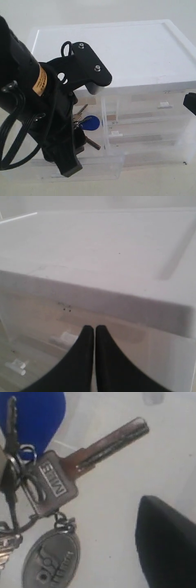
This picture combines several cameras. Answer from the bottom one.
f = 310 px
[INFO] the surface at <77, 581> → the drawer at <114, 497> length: 8.4 cm
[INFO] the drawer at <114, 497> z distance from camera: 28.4 cm
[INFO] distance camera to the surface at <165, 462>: 27.8 cm
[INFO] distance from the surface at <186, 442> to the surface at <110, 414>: 6.8 cm
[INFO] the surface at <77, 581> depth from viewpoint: 29.5 cm
